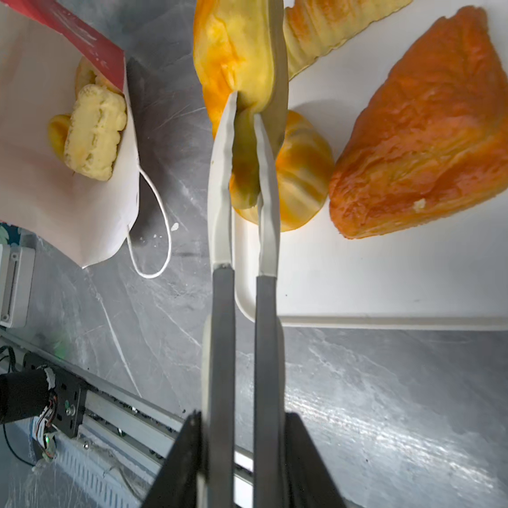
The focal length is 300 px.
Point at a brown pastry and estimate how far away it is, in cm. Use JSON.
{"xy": [430, 156], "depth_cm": 17.2}
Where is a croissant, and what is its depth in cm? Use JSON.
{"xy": [320, 23], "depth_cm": 23.6}
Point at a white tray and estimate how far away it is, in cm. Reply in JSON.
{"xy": [483, 269], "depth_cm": 18.0}
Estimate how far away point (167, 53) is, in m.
0.400
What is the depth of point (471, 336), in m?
0.182
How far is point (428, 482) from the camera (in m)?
0.186
